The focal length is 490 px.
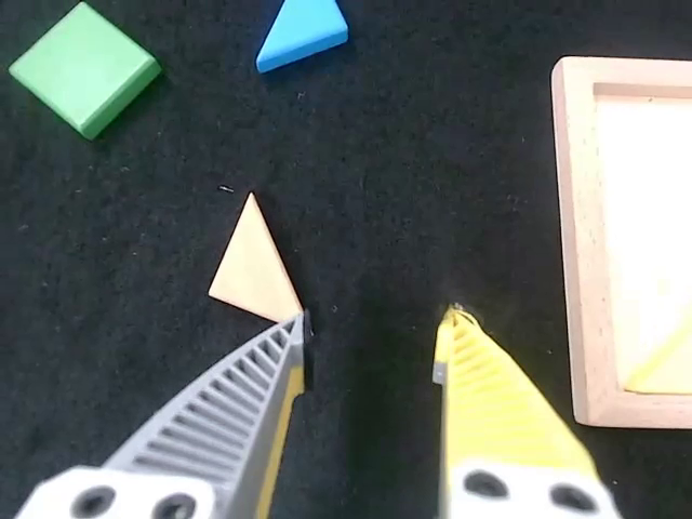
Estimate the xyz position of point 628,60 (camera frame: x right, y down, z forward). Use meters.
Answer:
(0.101, -0.066, 0.169)

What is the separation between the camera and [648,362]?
150 millimetres

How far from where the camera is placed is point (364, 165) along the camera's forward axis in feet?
0.544

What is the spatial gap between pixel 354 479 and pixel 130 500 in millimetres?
90

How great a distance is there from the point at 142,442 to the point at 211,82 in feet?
0.416

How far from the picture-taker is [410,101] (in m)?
0.171

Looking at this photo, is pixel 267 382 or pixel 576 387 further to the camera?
pixel 576 387

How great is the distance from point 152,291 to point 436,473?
103 mm

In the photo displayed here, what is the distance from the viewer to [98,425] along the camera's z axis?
149 mm

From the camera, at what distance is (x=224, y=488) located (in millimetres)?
76

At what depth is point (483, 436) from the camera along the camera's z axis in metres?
0.089

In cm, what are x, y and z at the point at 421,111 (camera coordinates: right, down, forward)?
(3.0, -4.9, 17.0)

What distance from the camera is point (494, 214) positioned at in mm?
163

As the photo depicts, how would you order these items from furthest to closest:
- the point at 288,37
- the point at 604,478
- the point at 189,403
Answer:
the point at 288,37 > the point at 604,478 > the point at 189,403

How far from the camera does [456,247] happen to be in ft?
0.526

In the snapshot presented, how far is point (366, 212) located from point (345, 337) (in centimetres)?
4.1

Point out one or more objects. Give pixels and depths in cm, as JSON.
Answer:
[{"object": "tan triangle", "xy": [255, 266], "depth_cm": 15.0}, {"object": "worktop", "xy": [431, 162], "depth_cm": 16.6}]

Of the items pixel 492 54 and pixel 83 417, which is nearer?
pixel 83 417
